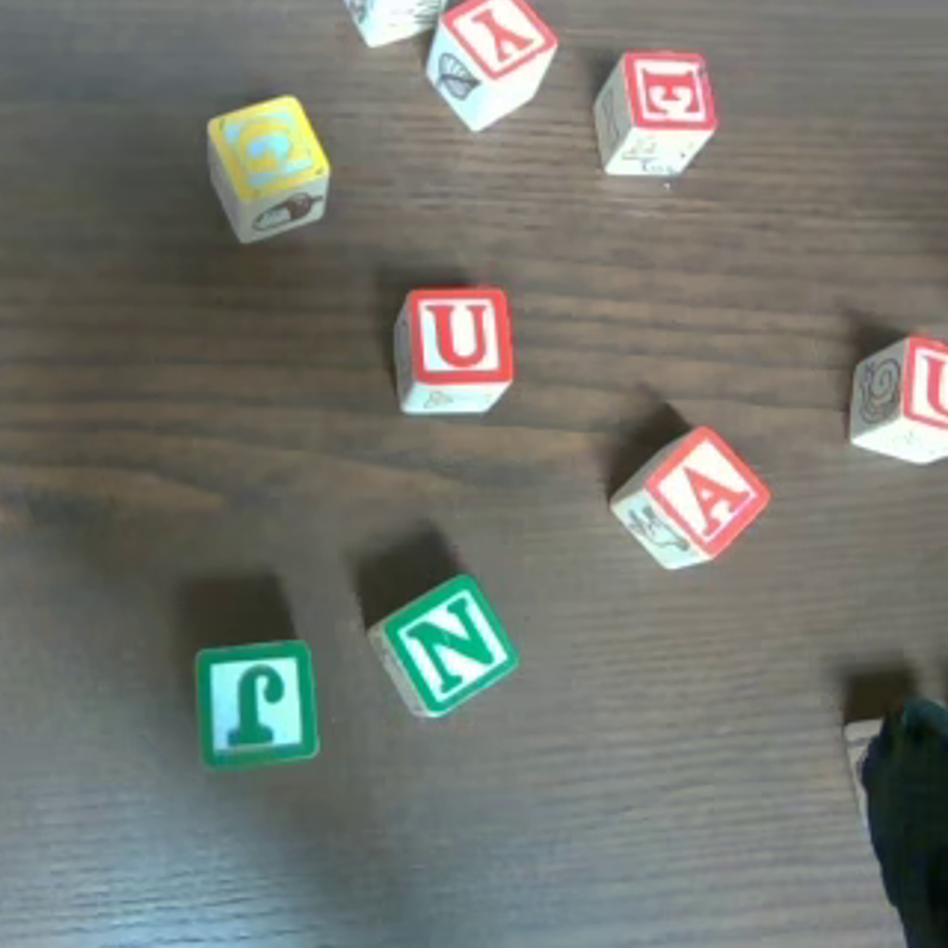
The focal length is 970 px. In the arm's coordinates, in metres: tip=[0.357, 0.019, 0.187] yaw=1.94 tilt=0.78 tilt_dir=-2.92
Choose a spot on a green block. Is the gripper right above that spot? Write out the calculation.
Green block: at (253, 676)
Spot straight below the gripper: (290, 740)
Offset right in the image ≈ -0.010 m
Offset up in the image ≈ 0.016 m
Image right, in the arm's axes = (cos(yaw), sin(yaw)) = (cos(1.94), sin(1.94)) = (-0.361, 0.933)
Image up, in the arm's axes = (-sin(yaw), cos(yaw)) = (-0.933, -0.361)
Move = offset right × image right + offset up × image up = -0.010 × (-0.361, 0.933) + 0.016 × (-0.933, -0.361) = (-0.011, -0.015) m
New position = tip + move = (0.357, 0.019) + (-0.011, -0.015) = (0.346, 0.004) m
Length of the move = √((-0.011)² + (-0.015)²) = 0.019 m
Lined up (within 0.02 m)? 0.019 < 0.02, so yes
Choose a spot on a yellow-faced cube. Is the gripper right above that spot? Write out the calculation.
Yellow-faced cube: at (268, 149)
Spot straight below the gripper: (290, 740)
Offset right in the image ≈ -0.015 m
Offset up in the image ≈ 0.173 m
Image right, in the arm's axes = (cos(yaw), sin(yaw)) = (cos(1.94), sin(1.94)) = (-0.361, 0.933)
Image up, in the arm's axes = (-sin(yaw), cos(yaw)) = (-0.933, -0.361)
Move = offset right × image right + offset up × image up = -0.015 × (-0.361, 0.933) + 0.173 × (-0.933, -0.361) = (-0.156, -0.076) m
New position = tip + move = (0.357, 0.019) + (-0.156, -0.076) = (0.201, -0.057) m
Length of the move = √((-0.156)² + (-0.076)²) = 0.174 m
Lined up (within 0.02 m)? 0.174 ≥ 0.02, so no
